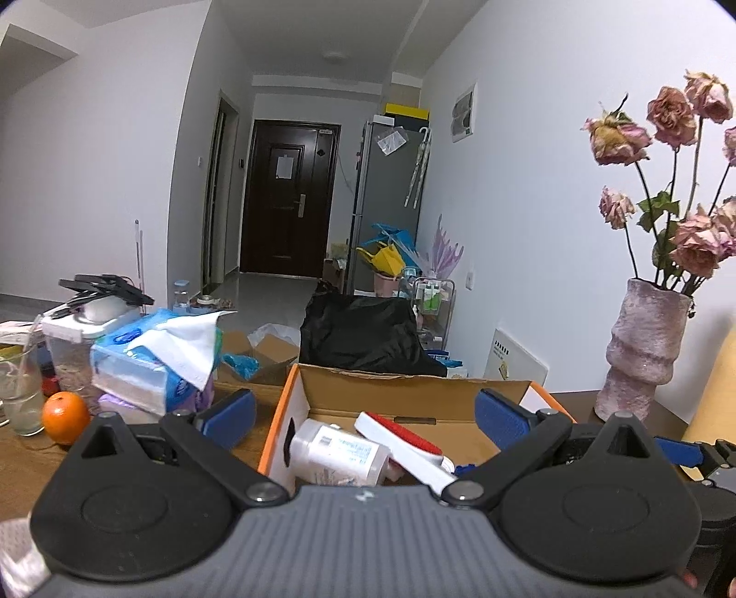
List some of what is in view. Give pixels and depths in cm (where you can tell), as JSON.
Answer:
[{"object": "orange-edged cardboard box", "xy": [414, 391], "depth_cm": 43.6}, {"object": "glass", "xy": [21, 396]}, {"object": "white bottle", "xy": [338, 453], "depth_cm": 27.8}, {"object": "plastic container", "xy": [78, 341], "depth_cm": 27.8}]

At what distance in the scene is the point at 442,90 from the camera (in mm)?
2403

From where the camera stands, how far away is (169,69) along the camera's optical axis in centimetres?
184.2

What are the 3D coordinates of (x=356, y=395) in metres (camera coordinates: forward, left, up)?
(0.434, 0.013, -0.113)

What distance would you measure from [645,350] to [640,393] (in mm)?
79

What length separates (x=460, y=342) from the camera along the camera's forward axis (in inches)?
73.30

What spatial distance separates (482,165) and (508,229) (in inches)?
20.13

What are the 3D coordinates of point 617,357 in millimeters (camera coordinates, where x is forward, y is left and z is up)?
(444, -403, -81)

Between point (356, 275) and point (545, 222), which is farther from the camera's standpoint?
point (356, 275)

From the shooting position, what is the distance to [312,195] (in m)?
4.399

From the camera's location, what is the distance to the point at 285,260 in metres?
4.577

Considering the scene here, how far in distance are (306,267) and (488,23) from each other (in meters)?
3.731

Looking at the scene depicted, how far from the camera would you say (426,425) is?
17.38 inches

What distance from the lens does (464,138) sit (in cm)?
196.7

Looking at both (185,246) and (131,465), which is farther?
(185,246)

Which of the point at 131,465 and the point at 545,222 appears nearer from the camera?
the point at 131,465

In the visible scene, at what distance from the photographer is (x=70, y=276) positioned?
6.915 ft

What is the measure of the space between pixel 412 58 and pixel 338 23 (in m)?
0.796
